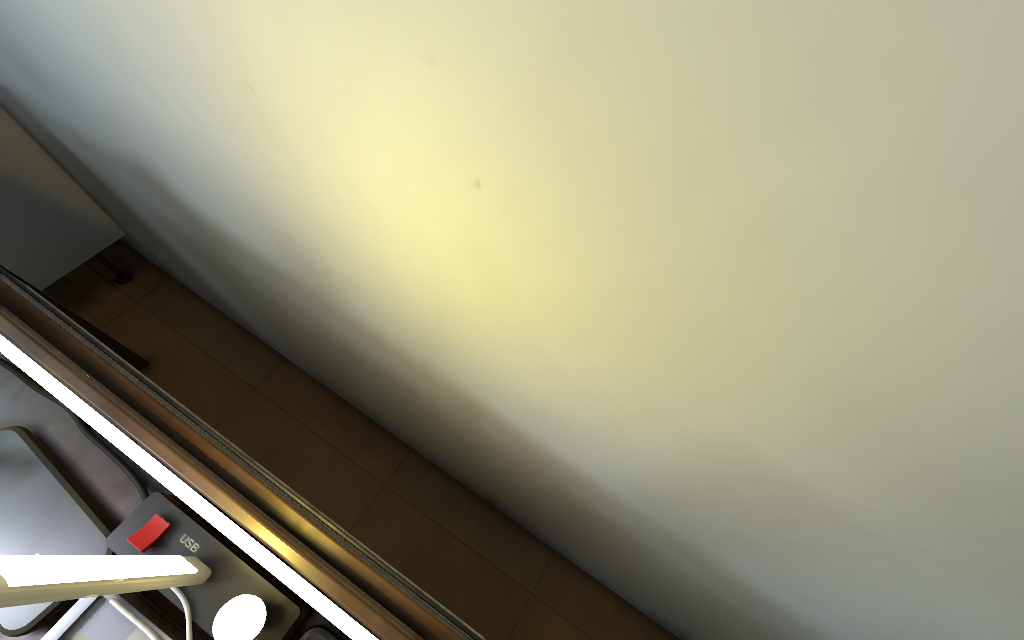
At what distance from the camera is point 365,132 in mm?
245

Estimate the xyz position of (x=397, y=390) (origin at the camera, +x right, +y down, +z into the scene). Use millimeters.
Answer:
(-177, 109, 684)

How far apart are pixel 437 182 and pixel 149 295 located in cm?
127.3

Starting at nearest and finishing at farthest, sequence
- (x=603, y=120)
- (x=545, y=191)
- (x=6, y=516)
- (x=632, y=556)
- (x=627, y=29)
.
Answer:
(x=627, y=29)
(x=603, y=120)
(x=545, y=191)
(x=6, y=516)
(x=632, y=556)

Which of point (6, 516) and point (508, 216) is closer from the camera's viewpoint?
point (508, 216)

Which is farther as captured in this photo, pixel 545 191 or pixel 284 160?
pixel 284 160

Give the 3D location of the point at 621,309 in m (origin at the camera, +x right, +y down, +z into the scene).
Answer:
(0.058, -0.006, 0.235)

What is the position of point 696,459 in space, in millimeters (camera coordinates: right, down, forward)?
(130, 99, 312)

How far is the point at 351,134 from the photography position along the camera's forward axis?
25.4cm

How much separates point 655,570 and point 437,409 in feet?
1.246

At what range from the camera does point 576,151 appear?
0.177m

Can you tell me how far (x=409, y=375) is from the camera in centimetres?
57.8

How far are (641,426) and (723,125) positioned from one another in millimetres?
231

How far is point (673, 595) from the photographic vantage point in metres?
0.673

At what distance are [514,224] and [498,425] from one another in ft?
1.108

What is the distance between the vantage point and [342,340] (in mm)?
641

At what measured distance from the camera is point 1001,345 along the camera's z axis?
0.466 feet

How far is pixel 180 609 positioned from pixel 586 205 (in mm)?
321

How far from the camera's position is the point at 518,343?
1.092 ft

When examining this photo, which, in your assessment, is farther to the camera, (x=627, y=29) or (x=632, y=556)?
(x=632, y=556)

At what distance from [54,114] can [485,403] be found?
2.313ft

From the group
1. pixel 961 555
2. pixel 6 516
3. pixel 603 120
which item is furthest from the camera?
pixel 6 516

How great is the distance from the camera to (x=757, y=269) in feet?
0.562
